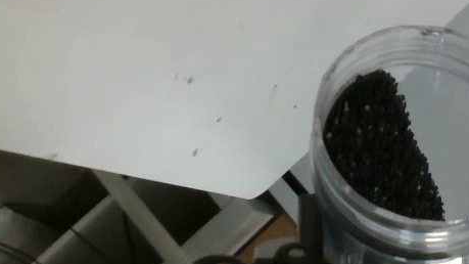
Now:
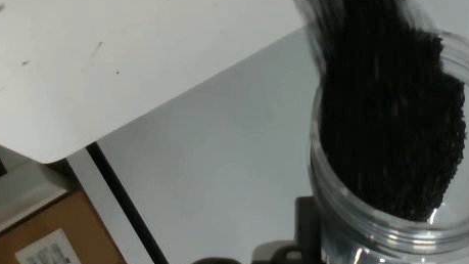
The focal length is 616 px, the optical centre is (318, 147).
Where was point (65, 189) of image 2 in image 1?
[271, 215]
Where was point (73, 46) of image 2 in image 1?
[252, 95]
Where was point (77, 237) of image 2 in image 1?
hidden
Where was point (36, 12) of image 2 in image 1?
[217, 76]
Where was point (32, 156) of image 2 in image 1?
[235, 194]
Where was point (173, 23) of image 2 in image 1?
[333, 50]
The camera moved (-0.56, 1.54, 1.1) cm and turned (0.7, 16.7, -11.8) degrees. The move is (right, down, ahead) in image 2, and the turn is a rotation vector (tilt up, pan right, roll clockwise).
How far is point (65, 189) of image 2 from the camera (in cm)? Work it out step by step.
Match in image 1: (271, 215)
Lens distortion: small
Without the rotation = (271, 215) rotated by (-0.7, -16.7, 11.8) degrees = (67, 196)
Parallax in y = 196 - 189 = 7 px, too small to triangulate
Depth ~ 123.0 cm
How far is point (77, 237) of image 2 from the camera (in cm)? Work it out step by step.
Match in image 1: hidden, so can't triangulate
Depth ~ 126.2 cm
